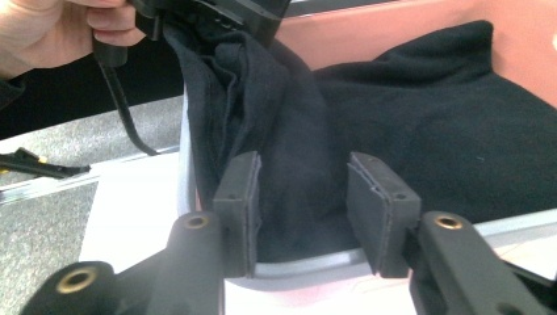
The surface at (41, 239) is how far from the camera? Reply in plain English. Judging by eye, the surface at (41, 239) is 0.988 m from the camera.
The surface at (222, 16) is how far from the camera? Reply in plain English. Judging by eye, the surface at (222, 16) is 0.163 m from the camera.
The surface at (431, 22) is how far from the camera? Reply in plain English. Judging by eye, the surface at (431, 22) is 0.241 m from the camera.
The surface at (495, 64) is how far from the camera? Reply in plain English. Judging by eye, the surface at (495, 64) is 0.248 m from the camera.
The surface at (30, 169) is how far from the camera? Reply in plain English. Judging by eye, the surface at (30, 169) is 1.098 m from the camera.
